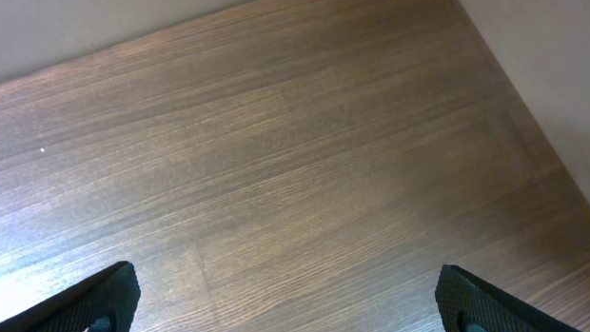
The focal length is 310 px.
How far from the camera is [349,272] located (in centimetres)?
36.5

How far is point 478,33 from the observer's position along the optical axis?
466 millimetres

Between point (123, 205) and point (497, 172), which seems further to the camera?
point (497, 172)

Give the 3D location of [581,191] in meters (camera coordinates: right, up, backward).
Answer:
(0.383, -0.034, -0.417)

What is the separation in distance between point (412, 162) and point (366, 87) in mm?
119

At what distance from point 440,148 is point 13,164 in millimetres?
533

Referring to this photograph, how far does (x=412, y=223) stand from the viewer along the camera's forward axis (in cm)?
38.6

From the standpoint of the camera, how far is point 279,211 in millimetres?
375

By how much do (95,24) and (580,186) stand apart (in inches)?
25.92

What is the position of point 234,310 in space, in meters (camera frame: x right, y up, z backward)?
(-0.068, -0.162, -0.344)

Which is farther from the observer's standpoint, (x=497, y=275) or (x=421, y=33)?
(x=421, y=33)

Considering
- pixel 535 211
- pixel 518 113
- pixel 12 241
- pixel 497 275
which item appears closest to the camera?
pixel 12 241

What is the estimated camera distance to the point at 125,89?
0.393 meters

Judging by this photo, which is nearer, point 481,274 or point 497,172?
point 481,274

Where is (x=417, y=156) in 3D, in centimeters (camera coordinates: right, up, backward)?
(16.1, 1.2, -40.9)

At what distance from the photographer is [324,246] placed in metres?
0.370

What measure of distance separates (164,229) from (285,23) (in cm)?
32.2

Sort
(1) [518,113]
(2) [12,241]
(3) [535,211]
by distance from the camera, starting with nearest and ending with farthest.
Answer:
(2) [12,241] → (3) [535,211] → (1) [518,113]

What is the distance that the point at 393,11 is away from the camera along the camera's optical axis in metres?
0.461

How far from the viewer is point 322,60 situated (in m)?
0.430

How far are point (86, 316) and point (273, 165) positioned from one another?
321mm

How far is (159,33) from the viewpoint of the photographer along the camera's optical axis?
0.416m

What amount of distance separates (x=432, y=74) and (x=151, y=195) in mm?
410
